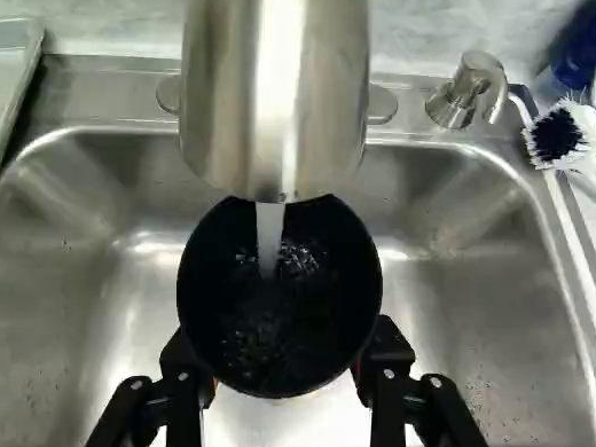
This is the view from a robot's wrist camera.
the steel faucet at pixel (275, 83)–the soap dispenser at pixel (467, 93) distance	0.317m
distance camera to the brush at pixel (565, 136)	0.287m
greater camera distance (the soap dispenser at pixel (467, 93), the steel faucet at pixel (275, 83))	The soap dispenser
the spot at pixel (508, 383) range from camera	0.291m
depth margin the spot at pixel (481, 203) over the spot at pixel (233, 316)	0.193m
